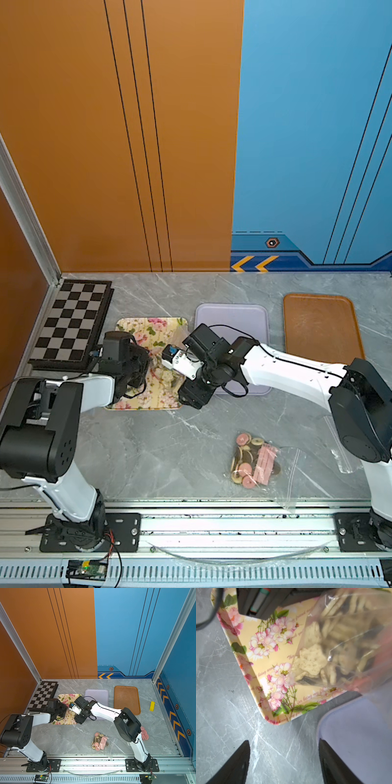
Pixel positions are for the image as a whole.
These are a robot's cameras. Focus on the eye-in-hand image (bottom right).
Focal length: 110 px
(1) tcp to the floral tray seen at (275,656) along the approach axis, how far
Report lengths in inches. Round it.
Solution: 4 in
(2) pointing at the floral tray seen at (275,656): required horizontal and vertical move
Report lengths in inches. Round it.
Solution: 1 in left and 2 in up
